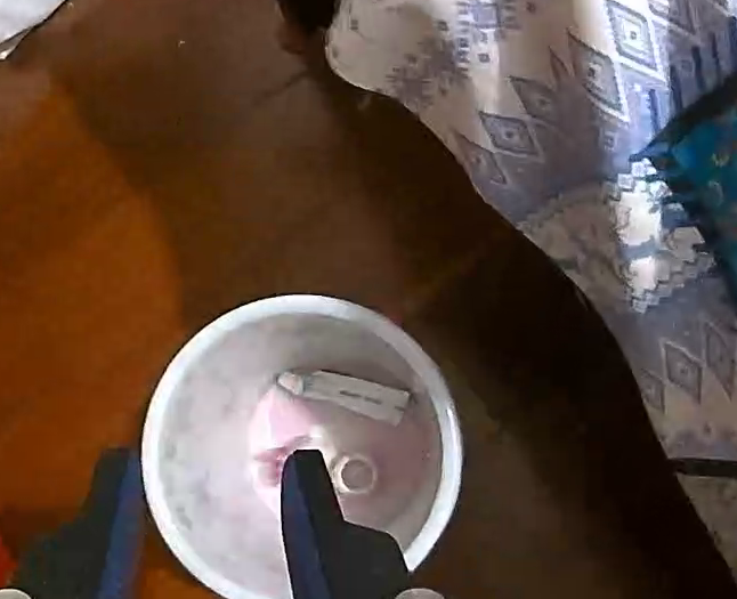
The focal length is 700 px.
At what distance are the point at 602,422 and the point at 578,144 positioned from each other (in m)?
0.395

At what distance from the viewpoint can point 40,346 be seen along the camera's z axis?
0.603 m

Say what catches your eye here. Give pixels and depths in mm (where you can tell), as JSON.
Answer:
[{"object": "patterned quilt", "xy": [735, 3], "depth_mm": 159}, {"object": "pink scrap", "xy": [277, 455]}, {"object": "bin", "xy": [432, 414], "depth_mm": 388}]

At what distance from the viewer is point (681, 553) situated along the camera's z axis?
0.524 metres

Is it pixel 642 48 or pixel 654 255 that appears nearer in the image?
pixel 642 48

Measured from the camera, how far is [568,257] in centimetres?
25.5

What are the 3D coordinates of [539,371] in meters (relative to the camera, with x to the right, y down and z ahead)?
(0.141, 0.057, 0.565)

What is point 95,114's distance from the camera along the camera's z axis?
2.103 feet

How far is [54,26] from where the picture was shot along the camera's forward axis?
0.666 metres

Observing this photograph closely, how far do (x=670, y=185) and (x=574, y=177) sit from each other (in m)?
0.032

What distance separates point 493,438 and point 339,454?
5.00 inches

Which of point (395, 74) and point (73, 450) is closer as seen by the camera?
point (395, 74)

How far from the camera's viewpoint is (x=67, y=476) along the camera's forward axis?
0.580 metres

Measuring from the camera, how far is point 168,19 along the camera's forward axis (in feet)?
2.141

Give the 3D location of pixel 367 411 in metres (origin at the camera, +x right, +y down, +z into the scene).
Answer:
(0.001, 0.083, 0.527)

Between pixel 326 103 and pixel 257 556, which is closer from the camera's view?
pixel 257 556

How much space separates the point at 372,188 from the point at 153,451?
1.024ft

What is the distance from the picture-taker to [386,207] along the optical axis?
600mm
